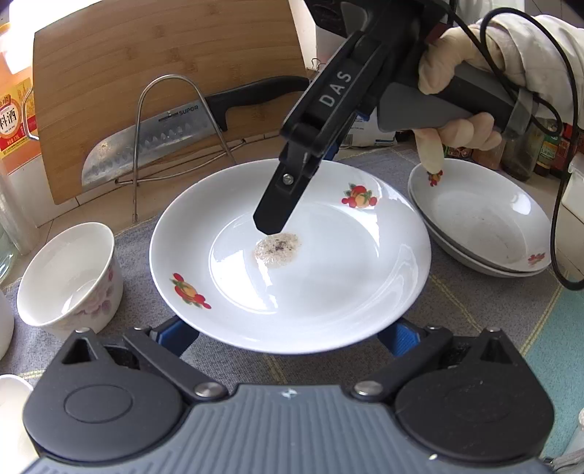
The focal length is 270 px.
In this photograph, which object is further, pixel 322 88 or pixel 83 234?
pixel 83 234

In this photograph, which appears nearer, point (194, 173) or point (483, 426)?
point (483, 426)

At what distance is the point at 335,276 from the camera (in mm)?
166

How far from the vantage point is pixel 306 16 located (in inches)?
13.27

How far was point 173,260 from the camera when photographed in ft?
0.501

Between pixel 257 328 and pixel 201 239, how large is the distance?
0.080 meters

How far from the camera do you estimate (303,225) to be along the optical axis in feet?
0.653

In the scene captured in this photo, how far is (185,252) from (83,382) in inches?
4.73

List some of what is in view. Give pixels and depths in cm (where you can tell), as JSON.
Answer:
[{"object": "wire rack", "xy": [136, 152]}, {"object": "cleaver", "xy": [153, 145], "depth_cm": 25.8}, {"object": "brown speckled stain", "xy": [277, 248], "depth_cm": 18.4}, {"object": "wooden cutting board", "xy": [164, 80], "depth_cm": 23.9}, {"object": "floral bowl", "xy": [69, 276], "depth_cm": 18.9}]

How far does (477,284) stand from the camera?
0.195 m

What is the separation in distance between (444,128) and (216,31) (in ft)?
0.933

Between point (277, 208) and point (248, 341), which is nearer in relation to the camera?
point (248, 341)

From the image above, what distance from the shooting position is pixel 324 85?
96 millimetres

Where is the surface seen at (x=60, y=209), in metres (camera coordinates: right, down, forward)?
(-0.358, -0.055, 0.308)

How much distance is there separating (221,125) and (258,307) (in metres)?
0.224

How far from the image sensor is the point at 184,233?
172 millimetres

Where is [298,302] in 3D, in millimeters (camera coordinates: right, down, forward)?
(5, 33, 152)

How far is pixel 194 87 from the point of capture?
23.9cm
